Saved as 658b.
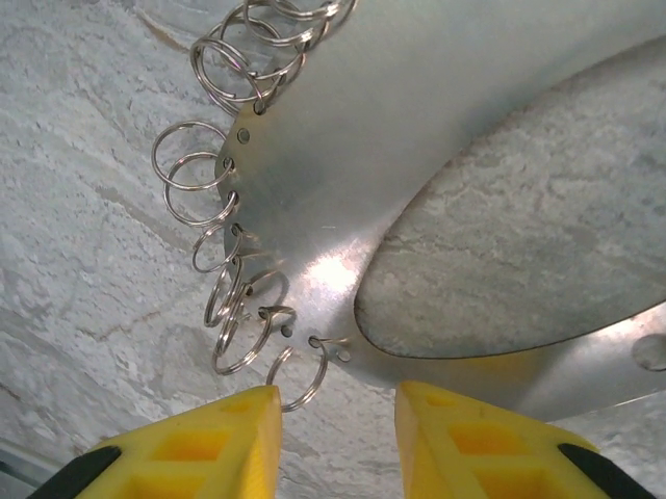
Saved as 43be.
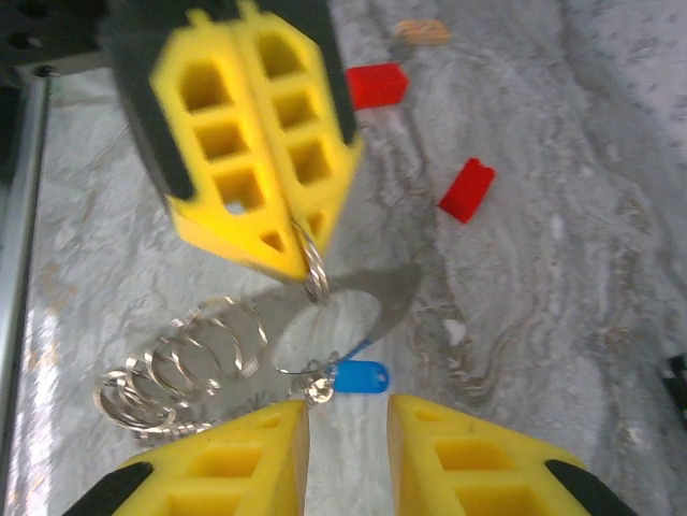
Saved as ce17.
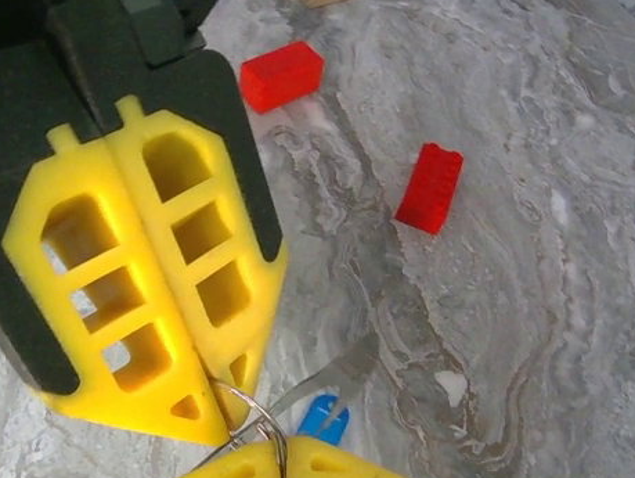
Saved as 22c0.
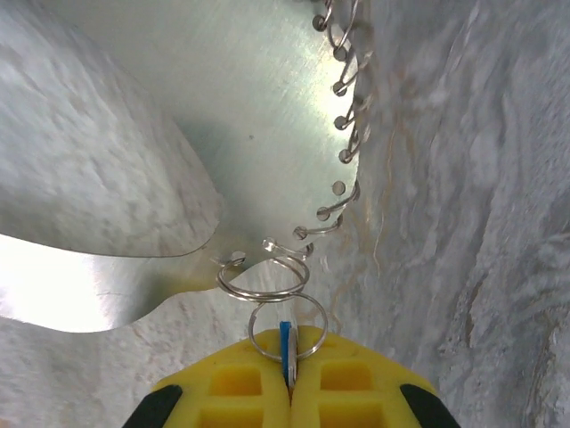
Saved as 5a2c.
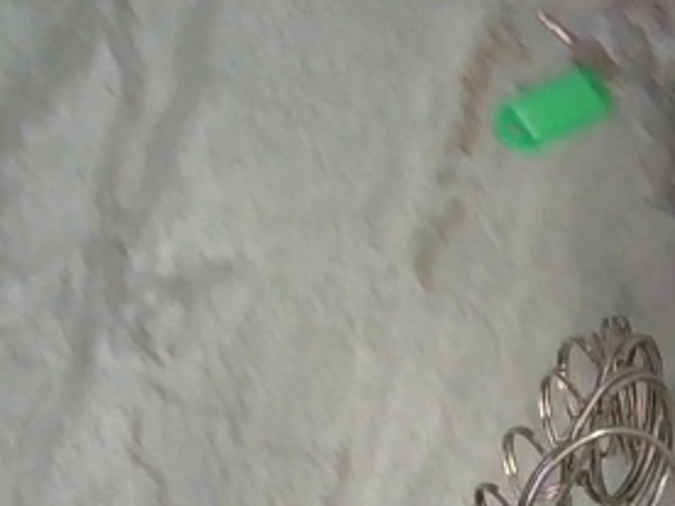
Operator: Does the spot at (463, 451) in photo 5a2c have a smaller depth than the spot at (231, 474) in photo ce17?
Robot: No.
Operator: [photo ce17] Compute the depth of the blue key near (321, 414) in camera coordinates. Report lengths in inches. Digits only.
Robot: 11.6
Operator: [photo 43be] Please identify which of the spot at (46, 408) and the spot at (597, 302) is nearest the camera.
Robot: spot at (46, 408)
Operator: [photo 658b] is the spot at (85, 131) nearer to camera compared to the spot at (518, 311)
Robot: No.
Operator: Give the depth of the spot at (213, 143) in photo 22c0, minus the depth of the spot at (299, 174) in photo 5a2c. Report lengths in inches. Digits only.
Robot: -8.6
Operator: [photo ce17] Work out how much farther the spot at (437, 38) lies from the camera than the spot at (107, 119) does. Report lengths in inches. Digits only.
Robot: 17.3
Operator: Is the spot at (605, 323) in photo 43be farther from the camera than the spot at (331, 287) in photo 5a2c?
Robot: Yes.
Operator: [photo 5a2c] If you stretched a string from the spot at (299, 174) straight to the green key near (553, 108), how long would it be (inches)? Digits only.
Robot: 3.7
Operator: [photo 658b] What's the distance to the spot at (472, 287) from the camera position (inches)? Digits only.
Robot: 4.1
